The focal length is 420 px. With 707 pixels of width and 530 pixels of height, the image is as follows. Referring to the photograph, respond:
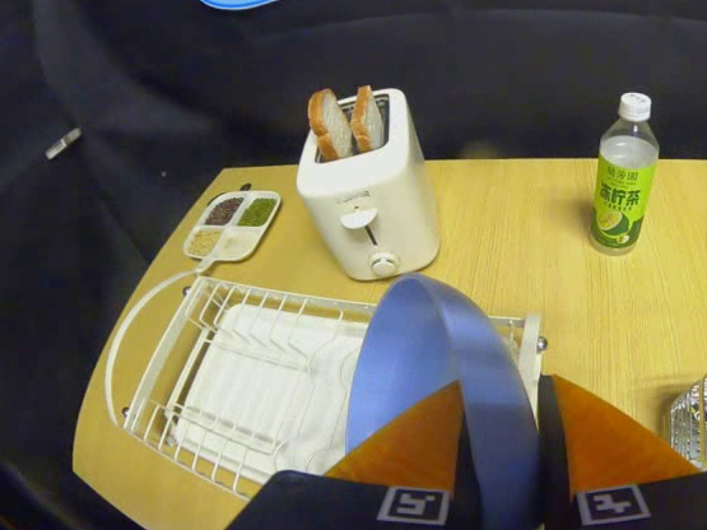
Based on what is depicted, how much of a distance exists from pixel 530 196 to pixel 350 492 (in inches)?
20.33

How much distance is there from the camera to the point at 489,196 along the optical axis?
20.93 inches

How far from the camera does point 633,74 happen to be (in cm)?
43.5

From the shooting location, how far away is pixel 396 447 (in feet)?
0.34

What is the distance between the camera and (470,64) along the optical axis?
1.649 ft

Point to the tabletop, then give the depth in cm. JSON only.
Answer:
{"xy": [585, 298], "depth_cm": 38.9}

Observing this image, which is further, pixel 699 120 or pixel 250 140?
pixel 250 140

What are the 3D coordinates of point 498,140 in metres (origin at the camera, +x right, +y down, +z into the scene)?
(0.221, -0.225, 0.600)

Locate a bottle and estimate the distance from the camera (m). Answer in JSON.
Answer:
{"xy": [624, 177], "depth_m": 0.314}

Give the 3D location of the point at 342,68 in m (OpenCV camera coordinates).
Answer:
(-0.039, -0.323, 0.559)

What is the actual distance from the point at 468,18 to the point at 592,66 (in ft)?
0.65

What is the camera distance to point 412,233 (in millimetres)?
438

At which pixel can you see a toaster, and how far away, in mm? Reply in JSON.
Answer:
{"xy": [368, 198], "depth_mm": 394}

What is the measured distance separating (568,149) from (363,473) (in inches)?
25.77

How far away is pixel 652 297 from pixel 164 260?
714mm

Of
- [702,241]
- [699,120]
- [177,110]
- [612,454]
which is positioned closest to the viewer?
[612,454]

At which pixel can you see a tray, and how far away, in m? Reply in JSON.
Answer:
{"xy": [232, 223], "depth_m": 0.646}

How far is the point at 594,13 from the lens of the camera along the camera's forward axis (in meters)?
0.38

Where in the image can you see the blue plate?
(443, 376)

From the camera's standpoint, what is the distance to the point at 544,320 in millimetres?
395

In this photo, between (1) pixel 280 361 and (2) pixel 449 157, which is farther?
(2) pixel 449 157

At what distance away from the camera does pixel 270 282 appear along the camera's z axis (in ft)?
1.81
